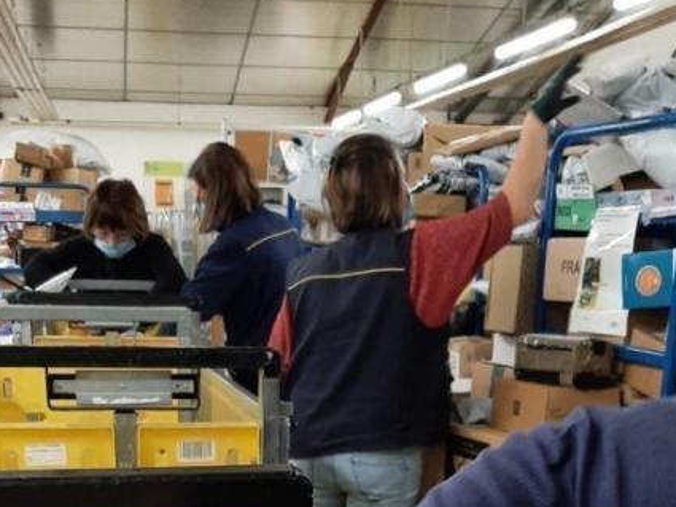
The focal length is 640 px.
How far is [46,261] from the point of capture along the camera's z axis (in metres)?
2.90

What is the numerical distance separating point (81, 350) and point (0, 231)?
5265 millimetres

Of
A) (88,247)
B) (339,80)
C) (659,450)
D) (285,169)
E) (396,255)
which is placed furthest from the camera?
(339,80)

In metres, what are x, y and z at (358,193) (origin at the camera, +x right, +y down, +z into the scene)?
(0.05, -0.15, 1.57)

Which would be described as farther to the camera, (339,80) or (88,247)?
(339,80)

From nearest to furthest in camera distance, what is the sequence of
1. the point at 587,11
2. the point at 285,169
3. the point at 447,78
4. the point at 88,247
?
the point at 88,247, the point at 285,169, the point at 447,78, the point at 587,11

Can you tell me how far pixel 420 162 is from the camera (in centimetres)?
385

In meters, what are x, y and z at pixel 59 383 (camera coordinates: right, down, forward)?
(-0.49, 0.23, 1.10)

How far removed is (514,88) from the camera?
37.6 ft

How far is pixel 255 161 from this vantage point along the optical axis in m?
5.65

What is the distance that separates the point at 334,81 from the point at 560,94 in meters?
9.44

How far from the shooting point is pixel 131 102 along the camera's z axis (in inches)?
439

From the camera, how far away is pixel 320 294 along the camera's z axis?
156 cm

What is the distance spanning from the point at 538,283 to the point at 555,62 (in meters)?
2.66

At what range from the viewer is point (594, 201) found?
7.15 ft

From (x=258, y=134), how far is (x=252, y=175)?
134 inches

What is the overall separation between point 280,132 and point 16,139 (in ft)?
9.31

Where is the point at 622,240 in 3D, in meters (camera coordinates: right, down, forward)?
(0.87, -0.04, 2.02)

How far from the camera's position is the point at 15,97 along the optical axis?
35.9ft

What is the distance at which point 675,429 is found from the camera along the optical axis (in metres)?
0.48

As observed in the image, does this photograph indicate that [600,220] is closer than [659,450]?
No

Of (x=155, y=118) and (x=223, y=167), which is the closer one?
(x=223, y=167)

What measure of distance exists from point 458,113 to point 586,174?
10.4 m
